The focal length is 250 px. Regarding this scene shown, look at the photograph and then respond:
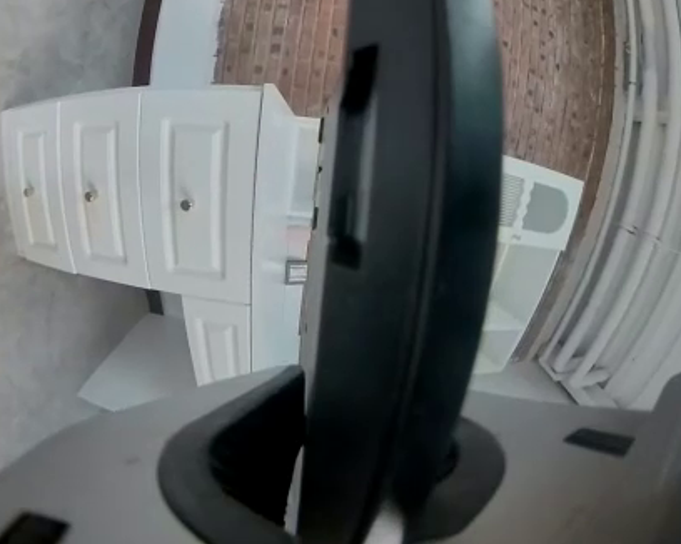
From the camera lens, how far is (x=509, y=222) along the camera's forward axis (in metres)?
0.799

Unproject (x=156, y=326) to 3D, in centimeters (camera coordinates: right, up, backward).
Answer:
(-89.6, -29.2, -106.5)

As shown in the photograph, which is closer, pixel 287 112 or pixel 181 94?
pixel 181 94

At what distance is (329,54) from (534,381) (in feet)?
6.976

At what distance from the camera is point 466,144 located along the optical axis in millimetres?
41

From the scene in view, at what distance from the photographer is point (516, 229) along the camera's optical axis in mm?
813

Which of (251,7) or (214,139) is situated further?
(251,7)

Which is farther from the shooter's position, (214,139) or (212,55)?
(212,55)

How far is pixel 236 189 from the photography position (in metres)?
0.366

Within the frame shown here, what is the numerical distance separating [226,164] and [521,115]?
1.292 m

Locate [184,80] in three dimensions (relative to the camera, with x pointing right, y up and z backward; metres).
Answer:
(-0.614, 0.739, -0.712)

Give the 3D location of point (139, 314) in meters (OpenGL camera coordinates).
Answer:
(-1.004, -0.245, -1.063)

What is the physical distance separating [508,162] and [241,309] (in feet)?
2.927

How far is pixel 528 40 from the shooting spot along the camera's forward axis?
28.16 inches

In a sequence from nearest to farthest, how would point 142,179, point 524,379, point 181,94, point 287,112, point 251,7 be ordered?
1. point 181,94
2. point 142,179
3. point 287,112
4. point 251,7
5. point 524,379

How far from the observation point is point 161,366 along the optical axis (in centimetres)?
88.6

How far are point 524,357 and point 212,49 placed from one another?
246.7 cm

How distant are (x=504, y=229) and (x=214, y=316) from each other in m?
0.933

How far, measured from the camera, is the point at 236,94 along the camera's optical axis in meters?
0.299

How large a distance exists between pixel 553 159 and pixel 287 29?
4.573 feet

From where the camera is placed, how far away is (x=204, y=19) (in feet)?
1.980

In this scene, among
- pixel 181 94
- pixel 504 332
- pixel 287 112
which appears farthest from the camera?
pixel 504 332

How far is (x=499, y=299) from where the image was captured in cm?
106.6
